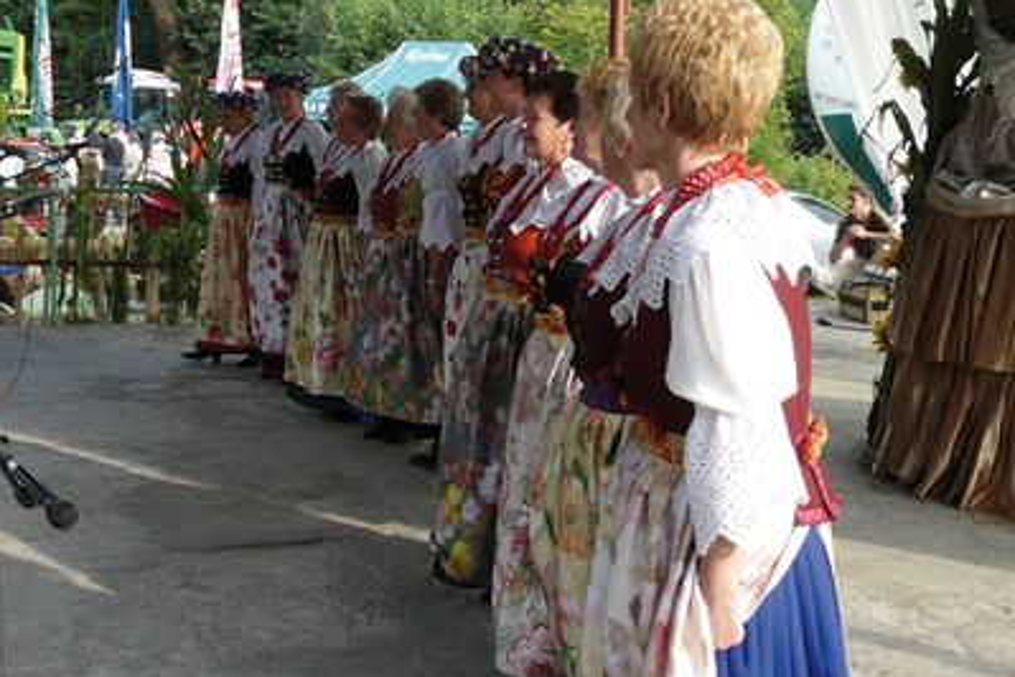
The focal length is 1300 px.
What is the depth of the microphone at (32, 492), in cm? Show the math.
Edge pixels: (0, 464), (76, 524)
Real span parallel to the image plane ≈ 17.7 cm
Span in the image = √((76 − 0)² + (524 − 464)²) = 97 px
Distance = focal length × real span / span in the image = 1300 × 17.7 / 97 = 237.2 cm
